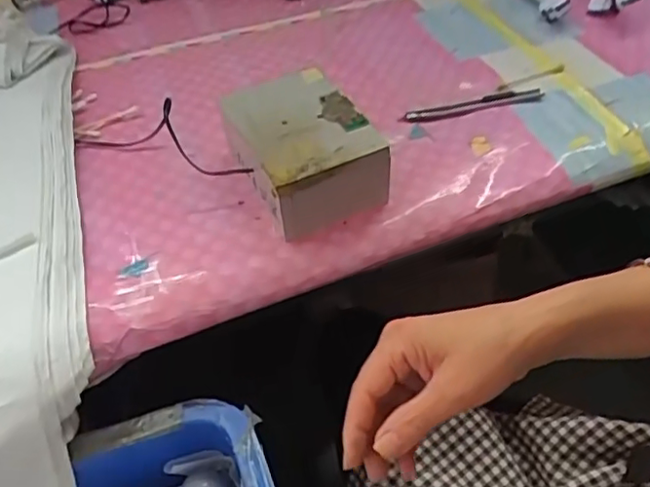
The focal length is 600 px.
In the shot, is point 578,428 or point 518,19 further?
point 518,19

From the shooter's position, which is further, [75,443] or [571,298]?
[75,443]

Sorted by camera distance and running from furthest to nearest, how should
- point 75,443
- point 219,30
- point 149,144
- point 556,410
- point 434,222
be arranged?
point 219,30
point 556,410
point 149,144
point 434,222
point 75,443

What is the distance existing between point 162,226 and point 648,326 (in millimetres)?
340

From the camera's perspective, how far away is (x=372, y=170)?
0.450 m

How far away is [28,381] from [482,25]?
1.857ft

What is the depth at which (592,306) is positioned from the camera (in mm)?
361

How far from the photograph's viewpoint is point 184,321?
0.419 meters

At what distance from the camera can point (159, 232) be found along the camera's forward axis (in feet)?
1.516

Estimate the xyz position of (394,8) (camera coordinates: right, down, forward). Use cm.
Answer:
(8.1, -27.6, 71.2)

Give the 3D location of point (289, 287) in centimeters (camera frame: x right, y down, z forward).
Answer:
(-2.6, 3.2, 44.1)

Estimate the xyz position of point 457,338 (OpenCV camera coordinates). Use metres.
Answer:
(0.077, 0.055, 0.352)

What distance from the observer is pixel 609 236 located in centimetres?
104.3

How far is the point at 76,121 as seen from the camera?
548 mm

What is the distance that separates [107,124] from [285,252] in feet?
0.742

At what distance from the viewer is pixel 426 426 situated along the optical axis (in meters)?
0.342

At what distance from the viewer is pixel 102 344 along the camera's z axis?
40.6 centimetres

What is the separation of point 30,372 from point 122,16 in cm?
44.2

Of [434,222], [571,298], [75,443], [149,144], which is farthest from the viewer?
[149,144]

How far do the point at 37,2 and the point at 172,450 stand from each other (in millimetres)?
563

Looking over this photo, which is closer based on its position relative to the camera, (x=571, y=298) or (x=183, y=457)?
(x=571, y=298)

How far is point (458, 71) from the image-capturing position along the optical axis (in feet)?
1.962

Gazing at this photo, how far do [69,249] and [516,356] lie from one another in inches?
12.58
